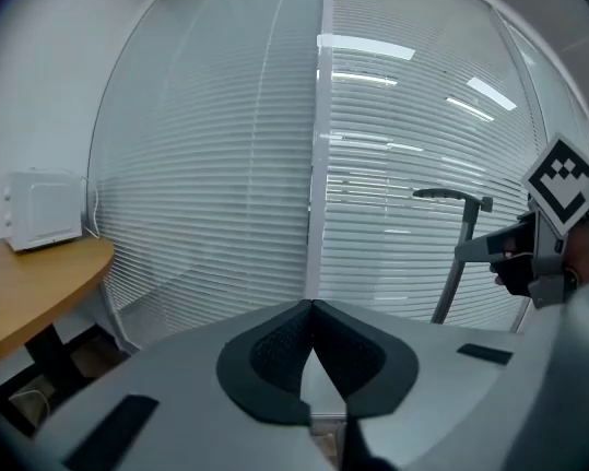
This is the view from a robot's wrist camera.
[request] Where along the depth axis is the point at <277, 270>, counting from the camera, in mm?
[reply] 403 mm
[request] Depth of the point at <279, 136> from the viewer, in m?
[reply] 0.347 m
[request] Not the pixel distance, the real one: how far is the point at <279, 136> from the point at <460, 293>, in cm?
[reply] 65.3 cm
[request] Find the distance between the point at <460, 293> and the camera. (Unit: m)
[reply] 0.328 m
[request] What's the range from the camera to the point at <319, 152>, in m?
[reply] 0.334 m
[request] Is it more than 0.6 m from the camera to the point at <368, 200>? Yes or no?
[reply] no
